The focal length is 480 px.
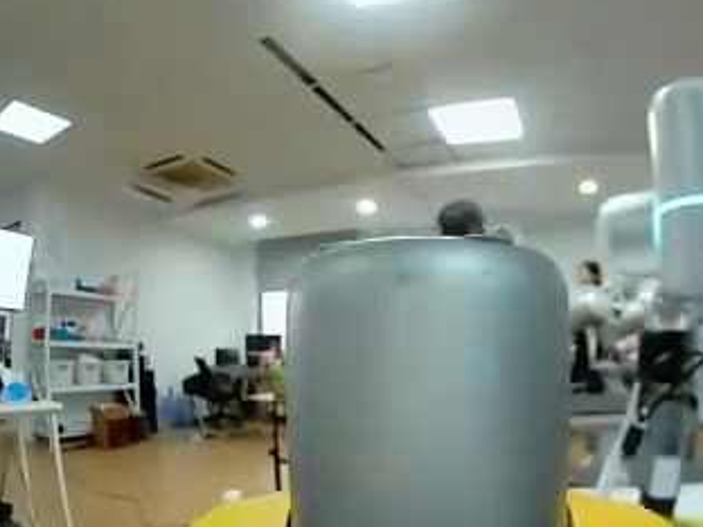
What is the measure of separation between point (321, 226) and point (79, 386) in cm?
322.5

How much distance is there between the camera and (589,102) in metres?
2.903

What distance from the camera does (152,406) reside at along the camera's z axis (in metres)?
4.692

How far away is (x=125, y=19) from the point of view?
7.039 feet

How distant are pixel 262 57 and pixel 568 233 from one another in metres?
3.641

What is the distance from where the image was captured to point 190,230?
221.74 inches

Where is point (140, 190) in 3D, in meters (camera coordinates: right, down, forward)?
(-2.250, -0.779, 4.678)

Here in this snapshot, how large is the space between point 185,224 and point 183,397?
6.546ft

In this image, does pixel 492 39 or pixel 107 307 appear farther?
pixel 107 307

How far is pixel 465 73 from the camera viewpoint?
2752 millimetres

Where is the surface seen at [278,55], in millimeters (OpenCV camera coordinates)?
(-467, -1216, 2605)

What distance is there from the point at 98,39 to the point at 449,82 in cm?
220.6

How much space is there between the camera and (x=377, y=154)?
13.156ft

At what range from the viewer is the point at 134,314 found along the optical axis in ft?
15.580

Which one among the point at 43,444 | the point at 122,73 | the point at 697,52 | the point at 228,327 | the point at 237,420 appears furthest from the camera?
the point at 228,327

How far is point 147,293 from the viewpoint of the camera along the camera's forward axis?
504.7 cm

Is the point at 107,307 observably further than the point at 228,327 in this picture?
No
